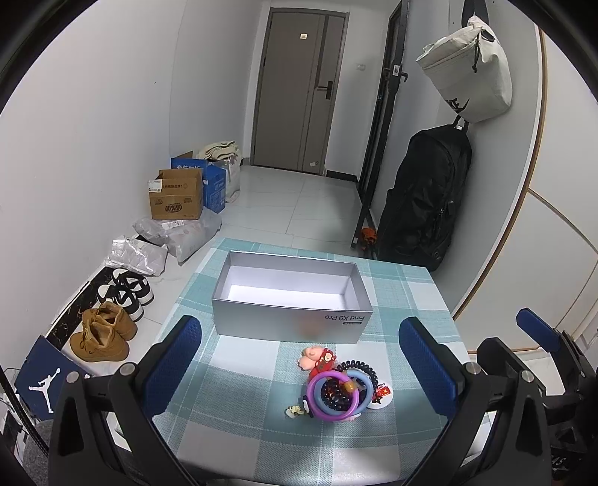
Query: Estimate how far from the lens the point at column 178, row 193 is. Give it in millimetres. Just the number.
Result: 986
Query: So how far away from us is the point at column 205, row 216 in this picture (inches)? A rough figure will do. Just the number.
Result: 45
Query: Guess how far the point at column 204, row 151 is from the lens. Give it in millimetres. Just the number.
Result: 1348
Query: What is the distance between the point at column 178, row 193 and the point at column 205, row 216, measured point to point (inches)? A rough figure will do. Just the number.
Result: 8
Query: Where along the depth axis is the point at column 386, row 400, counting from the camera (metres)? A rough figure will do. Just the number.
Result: 0.20
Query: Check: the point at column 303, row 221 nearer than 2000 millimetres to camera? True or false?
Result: True.
